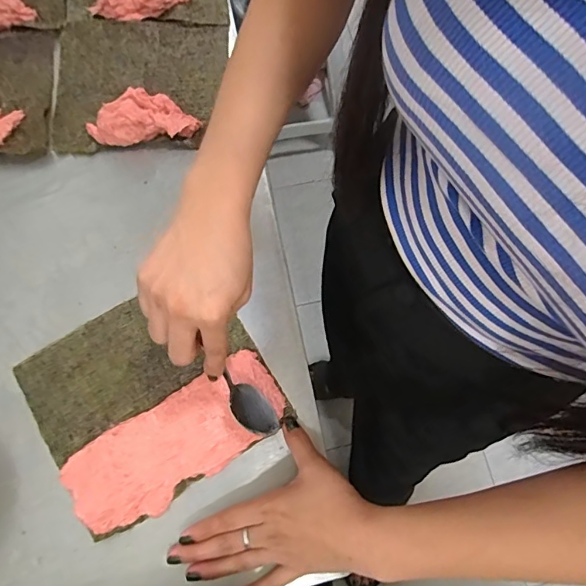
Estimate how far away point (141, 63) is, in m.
0.527
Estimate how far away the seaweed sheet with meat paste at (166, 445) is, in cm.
42.2
